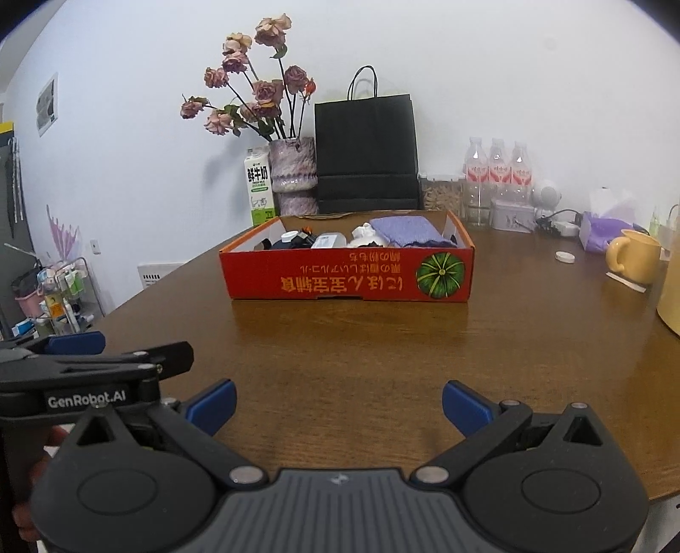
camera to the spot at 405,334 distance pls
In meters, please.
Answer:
Depth: 0.328 meters.
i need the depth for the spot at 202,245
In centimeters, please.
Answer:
The spot at 202,245 sits about 112.6 centimeters away.
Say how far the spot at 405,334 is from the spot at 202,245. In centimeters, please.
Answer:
Estimated: 103.7 centimeters.
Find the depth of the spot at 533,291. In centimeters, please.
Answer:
The spot at 533,291 sits about 38.8 centimeters away.
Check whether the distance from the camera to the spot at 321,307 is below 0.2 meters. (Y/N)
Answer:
N
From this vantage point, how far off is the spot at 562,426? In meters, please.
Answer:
Its depth is about 0.066 meters.
